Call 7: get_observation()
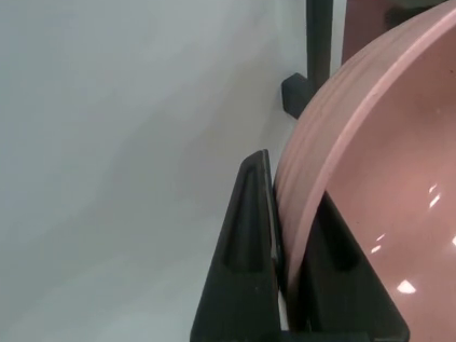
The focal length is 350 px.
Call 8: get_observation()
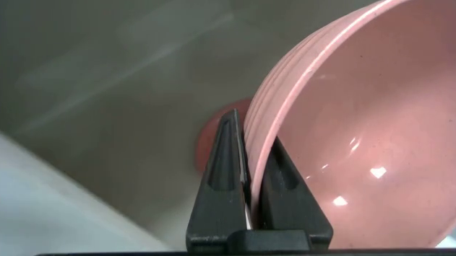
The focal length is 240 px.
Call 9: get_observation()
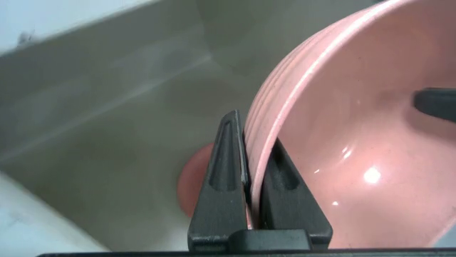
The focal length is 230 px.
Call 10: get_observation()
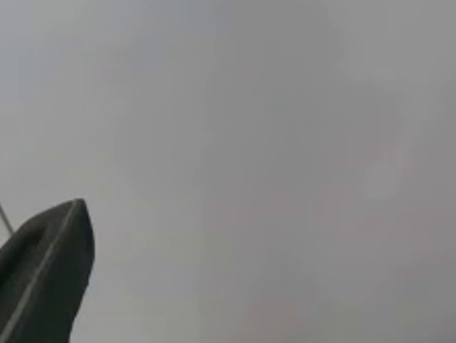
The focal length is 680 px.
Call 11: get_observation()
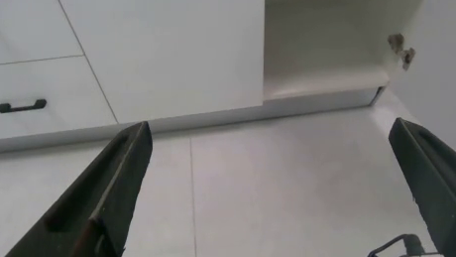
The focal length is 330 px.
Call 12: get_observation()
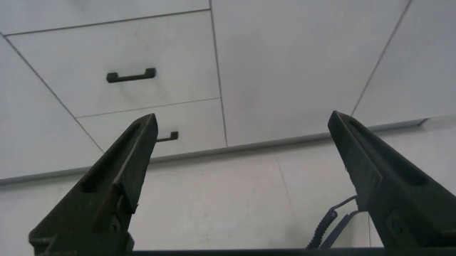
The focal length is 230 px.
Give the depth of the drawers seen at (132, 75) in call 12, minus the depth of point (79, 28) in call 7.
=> 0.390 m
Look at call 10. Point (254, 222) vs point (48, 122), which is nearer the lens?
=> point (48, 122)
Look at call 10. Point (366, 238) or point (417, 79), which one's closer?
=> point (417, 79)
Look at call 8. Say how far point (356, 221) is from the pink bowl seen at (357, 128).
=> approx. 0.061 m
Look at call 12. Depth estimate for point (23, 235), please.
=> approx. 0.711 m
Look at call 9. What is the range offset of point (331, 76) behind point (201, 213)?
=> approx. 0.065 m
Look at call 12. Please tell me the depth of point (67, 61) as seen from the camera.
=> approx. 0.453 m
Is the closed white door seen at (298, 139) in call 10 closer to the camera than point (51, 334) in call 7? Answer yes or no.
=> no
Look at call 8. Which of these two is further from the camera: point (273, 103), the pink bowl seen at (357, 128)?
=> the pink bowl seen at (357, 128)
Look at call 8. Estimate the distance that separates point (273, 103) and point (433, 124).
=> approx. 0.121 m
